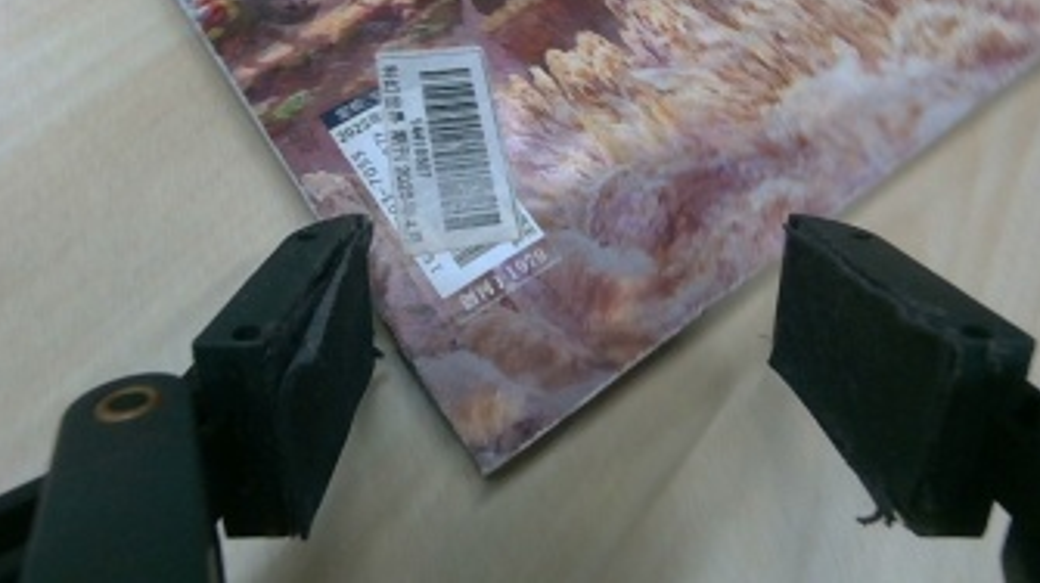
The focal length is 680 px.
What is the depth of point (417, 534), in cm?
9.4
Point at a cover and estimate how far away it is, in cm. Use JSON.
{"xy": [724, 13], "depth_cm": 13.8}
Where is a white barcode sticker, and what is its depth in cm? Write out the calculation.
Position in the image: (454, 200)
Edges: (390, 156), (497, 137)
Size in the image = √((497 - 390)² + (156 - 137)²) = 109 px
Real size ≈ 1.9 cm
Distance from the camera = focal length × real size / size in the image = 680 × 1.9 / 109 = 11.9 cm
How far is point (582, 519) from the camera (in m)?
0.098
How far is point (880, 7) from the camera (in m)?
0.145
